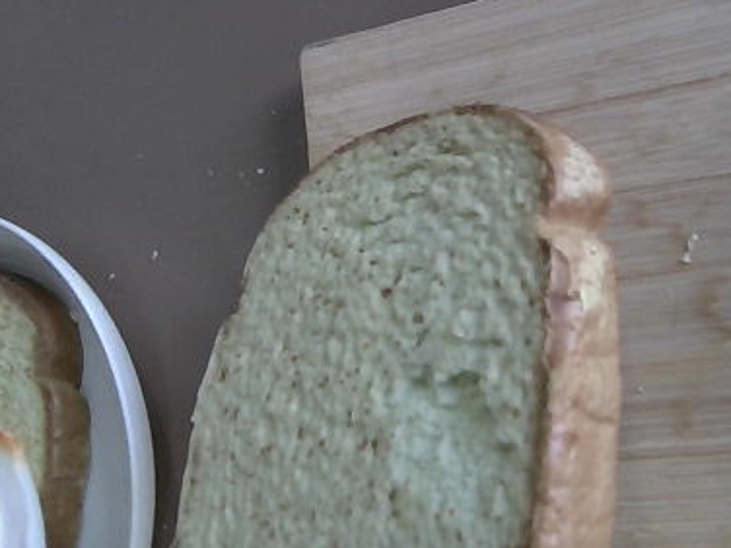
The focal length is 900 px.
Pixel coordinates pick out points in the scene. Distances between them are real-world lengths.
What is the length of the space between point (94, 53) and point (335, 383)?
0.21 metres

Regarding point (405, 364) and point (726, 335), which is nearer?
point (405, 364)

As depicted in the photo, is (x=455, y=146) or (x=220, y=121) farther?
(x=220, y=121)

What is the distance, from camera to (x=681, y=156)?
22.0 cm

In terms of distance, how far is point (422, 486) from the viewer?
0.17 metres

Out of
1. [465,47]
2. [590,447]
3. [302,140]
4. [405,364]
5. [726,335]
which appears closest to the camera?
[590,447]

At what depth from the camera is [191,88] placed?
32.2cm

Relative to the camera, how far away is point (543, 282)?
0.551ft

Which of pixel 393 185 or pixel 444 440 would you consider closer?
pixel 444 440

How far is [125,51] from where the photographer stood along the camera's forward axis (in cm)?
33.8

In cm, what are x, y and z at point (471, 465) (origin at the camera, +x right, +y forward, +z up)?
(2.0, 17.0, -3.6)

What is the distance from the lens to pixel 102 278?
0.33 meters

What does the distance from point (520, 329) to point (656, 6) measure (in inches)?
4.34

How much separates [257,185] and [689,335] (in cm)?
15.3

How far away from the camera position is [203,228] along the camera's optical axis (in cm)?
31.5

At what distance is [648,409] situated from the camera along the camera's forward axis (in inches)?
8.60

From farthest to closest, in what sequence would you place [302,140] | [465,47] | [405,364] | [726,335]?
[302,140] → [465,47] → [726,335] → [405,364]

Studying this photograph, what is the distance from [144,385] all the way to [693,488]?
0.19m

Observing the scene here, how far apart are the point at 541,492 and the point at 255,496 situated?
0.07 metres

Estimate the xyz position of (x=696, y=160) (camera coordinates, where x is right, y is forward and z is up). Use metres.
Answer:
(0.083, 0.218, 0.028)

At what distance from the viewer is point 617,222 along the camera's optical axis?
22.6 centimetres

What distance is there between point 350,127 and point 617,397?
132 millimetres

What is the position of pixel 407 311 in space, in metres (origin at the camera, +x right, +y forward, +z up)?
(0.009, 0.186, -0.008)
